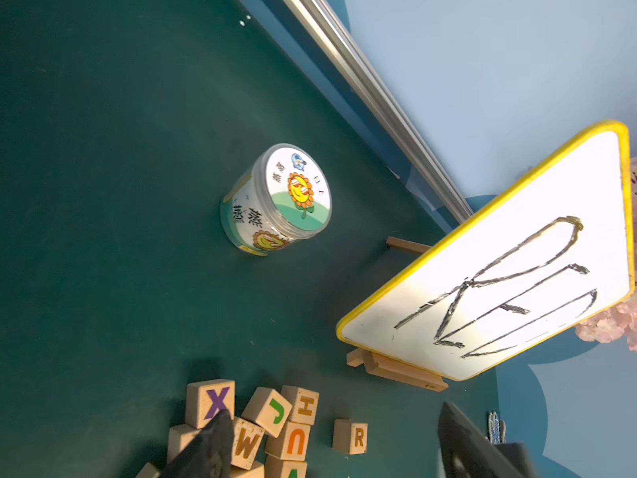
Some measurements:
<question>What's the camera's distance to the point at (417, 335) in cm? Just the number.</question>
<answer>31</answer>
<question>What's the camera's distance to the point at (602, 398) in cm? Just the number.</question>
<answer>61</answer>
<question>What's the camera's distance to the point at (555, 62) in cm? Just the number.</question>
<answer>38</answer>
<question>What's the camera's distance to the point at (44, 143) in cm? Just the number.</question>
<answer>21</answer>
